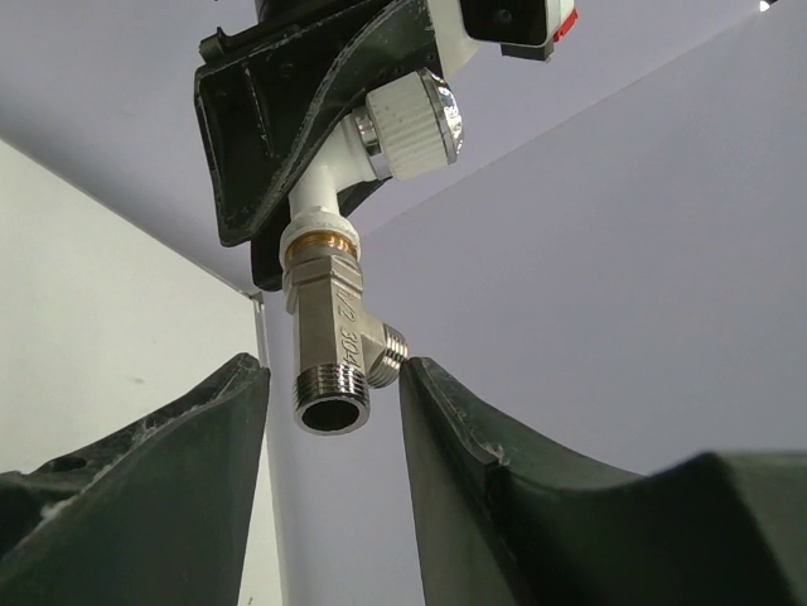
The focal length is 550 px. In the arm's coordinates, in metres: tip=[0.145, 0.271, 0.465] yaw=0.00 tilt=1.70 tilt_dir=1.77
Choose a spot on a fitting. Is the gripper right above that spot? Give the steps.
Fitting: at (334, 347)
Going straight down, the gripper lands at: (332, 367)
Offset right in the image ≈ -0.005 m
Offset up in the image ≈ 0.001 m
Image right, in the arm's axes = (cos(yaw), sin(yaw)) = (cos(0.00), sin(0.00)) = (1.000, 0.000)
Image up, in the arm's axes = (-sin(yaw), cos(yaw)) = (0.000, 1.000)
Move = offset right × image right + offset up × image up = -0.005 × (1.000, 0.000) + 0.001 × (0.000, 1.000) = (-0.005, 0.001) m
Goal = tip + move = (0.145, 0.271) + (-0.005, 0.001) = (0.140, 0.272) m
Length of the move = √((-0.005)² + 0.001²) = 0.005 m
Lined up (within 0.02 m)? 0.005 < 0.02, so yes
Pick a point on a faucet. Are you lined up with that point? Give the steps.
Faucet: at (328, 190)
Going straight down, the gripper lands at: (332, 367)
Offset right in the image ≈ -0.014 m
Offset up in the image ≈ 0.079 m
Image right, in the arm's axes = (cos(yaw), sin(yaw)) = (cos(0.00), sin(0.00)) = (1.000, 0.000)
Image up, in the arm's axes = (-sin(yaw), cos(yaw)) = (0.000, 1.000)
Move = offset right × image right + offset up × image up = -0.014 × (1.000, 0.000) + 0.079 × (0.000, 1.000) = (-0.014, 0.079) m
Goal = tip + move = (0.145, 0.271) + (-0.014, 0.079) = (0.131, 0.350) m
Length of the move = √((-0.014)² + 0.079²) = 0.080 m
Lined up (within 0.02 m)? 0.080 ≥ 0.02, so no
